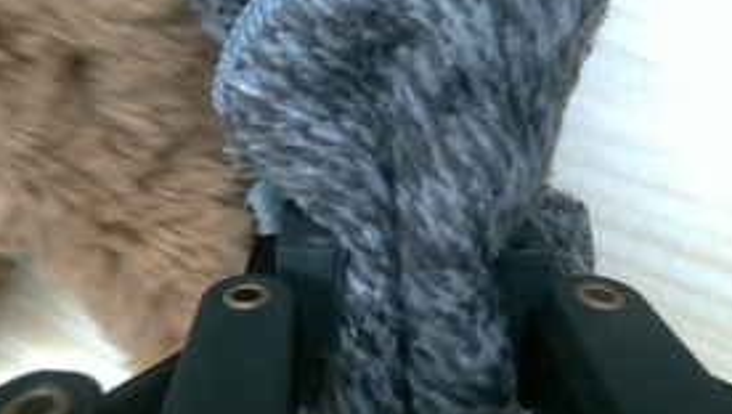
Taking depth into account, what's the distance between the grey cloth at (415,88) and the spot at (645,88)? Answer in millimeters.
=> roughly 124 millimeters
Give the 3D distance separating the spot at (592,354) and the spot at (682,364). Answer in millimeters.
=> roughly 9 millimeters
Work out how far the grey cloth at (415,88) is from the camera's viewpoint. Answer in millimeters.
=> roughly 75 millimeters
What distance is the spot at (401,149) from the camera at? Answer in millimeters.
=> roughly 77 millimeters
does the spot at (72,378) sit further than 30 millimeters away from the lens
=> yes
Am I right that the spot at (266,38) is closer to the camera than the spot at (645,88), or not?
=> yes
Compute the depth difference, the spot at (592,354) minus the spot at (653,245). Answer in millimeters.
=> roughly -100 millimeters
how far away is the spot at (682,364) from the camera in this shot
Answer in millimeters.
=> roughly 63 millimeters
